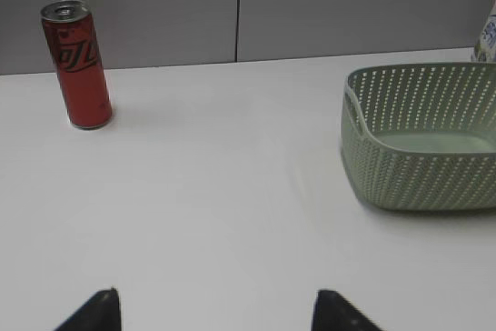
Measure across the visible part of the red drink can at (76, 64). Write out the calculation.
Real span ~ 5.2 cm
Edge pixels: (56, 70), (100, 59)
Span in the image = sqrt((100 - 56)**2 + (70 - 59)**2) = 45 px
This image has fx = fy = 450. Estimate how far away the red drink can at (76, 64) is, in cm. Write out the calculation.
Depth = focal length * real span / span in the image = 450 * 5.2 / 45 = 52.0 cm
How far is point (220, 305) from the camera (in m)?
0.381
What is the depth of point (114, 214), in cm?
45.5
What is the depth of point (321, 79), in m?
0.651
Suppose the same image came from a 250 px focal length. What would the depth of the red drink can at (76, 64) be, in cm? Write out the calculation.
Depth = focal length * real span / span in the image = 250 * 5.2 / 45 = 28.9 cm
